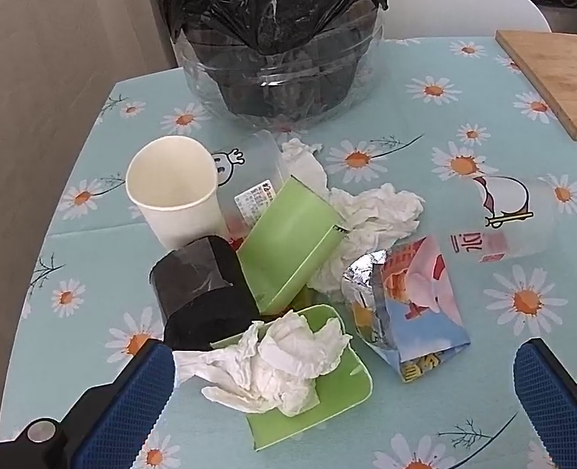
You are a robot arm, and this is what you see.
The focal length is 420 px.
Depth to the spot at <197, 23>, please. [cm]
~33.3 cm
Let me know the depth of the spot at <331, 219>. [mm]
~300 mm
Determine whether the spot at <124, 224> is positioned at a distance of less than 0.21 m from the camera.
no
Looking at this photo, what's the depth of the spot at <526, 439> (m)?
~0.225 m
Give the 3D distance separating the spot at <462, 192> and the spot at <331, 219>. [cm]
~14.8 cm
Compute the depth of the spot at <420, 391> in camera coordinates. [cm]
~26.3 cm
